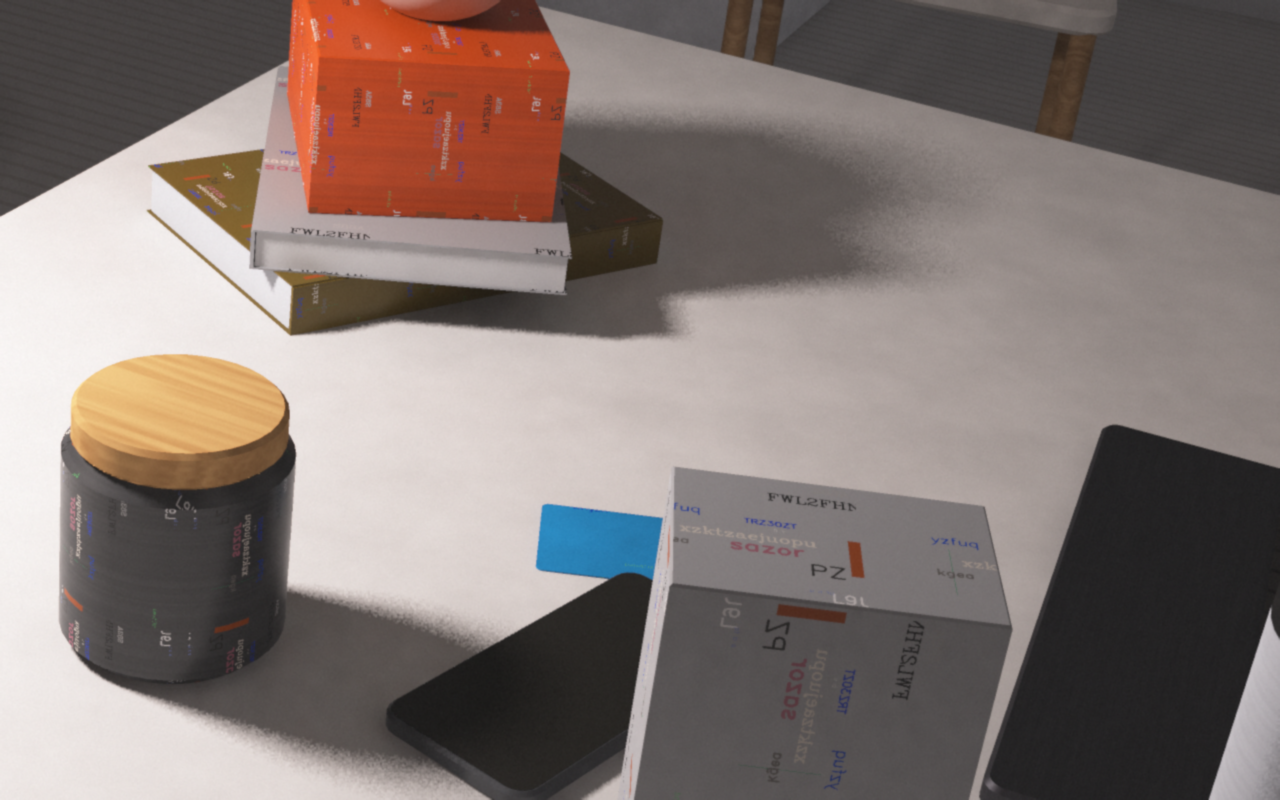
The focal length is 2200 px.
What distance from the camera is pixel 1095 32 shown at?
2.397 metres

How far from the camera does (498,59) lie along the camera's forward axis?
1.080m

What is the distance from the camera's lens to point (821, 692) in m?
0.619

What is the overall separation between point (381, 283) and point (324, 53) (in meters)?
0.118

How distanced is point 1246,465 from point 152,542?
0.547 m

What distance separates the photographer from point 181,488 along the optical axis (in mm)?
778

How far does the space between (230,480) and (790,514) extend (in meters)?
0.235

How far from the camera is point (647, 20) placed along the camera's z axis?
3483 mm

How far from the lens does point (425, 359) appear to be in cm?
107.5

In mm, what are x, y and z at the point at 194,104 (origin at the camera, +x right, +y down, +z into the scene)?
(-614, -407, 3027)

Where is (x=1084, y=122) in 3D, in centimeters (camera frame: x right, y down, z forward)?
(69.9, -43.6, 345.5)

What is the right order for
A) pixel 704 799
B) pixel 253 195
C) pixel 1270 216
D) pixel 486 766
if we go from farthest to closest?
pixel 1270 216 → pixel 253 195 → pixel 486 766 → pixel 704 799

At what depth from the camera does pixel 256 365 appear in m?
1.046

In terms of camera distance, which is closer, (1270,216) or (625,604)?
(625,604)

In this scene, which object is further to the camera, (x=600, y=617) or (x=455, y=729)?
(x=600, y=617)

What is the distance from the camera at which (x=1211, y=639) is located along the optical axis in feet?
3.025

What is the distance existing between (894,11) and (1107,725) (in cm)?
309.6
